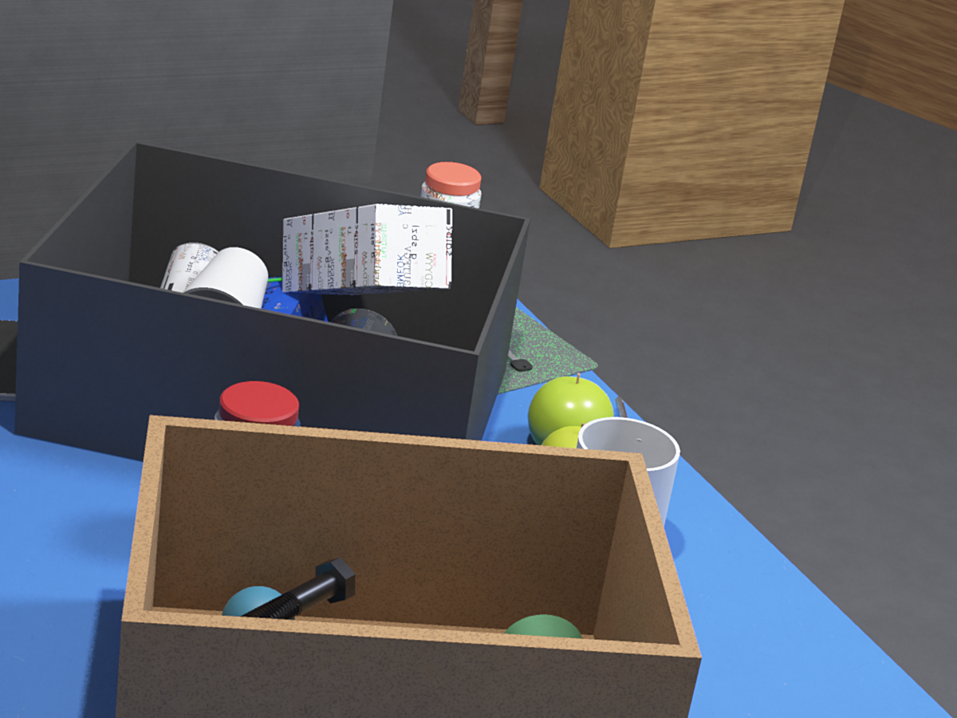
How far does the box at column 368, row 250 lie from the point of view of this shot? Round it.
about 1.7 metres
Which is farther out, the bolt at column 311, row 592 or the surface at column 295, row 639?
the bolt at column 311, row 592
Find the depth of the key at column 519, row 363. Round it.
about 2.0 metres
